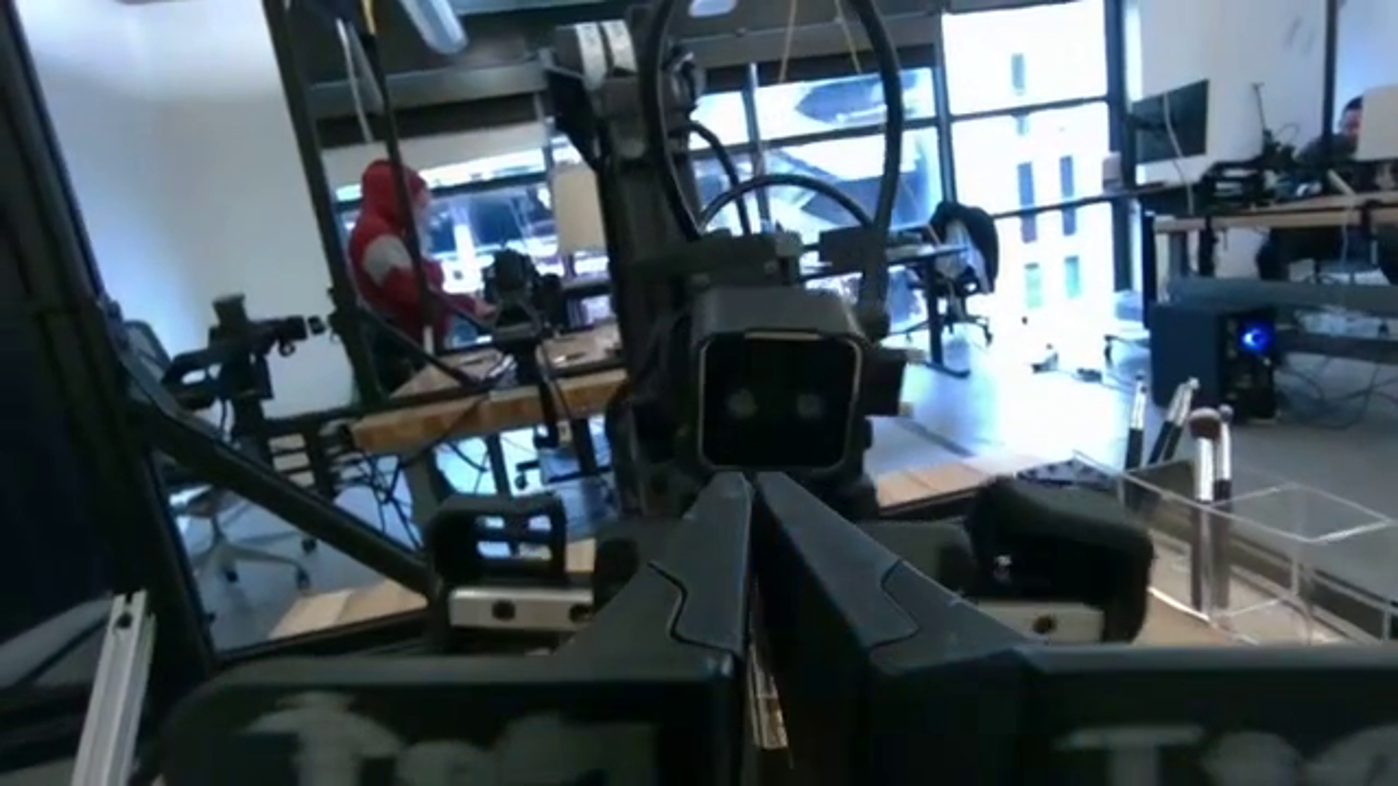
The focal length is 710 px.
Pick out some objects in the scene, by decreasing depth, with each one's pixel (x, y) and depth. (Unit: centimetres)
1. black office chair: [970, 274], 477.9 cm
2. computer monitor: [1171, 125], 349.2 cm
3. black computer tower: [1228, 350], 279.9 cm
4. wooden desk: [1320, 210], 260.3 cm
5. wooden desk: [582, 396], 151.4 cm
6. makeup brush: [1204, 424], 48.5 cm
7. clear acrylic organizer: [1278, 562], 44.0 cm

